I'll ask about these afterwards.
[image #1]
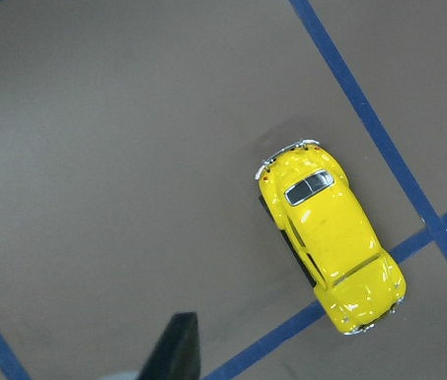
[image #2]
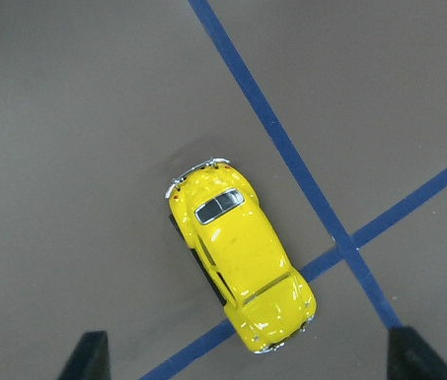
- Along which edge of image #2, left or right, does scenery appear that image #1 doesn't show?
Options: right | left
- right
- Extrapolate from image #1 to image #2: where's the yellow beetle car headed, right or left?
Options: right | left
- left
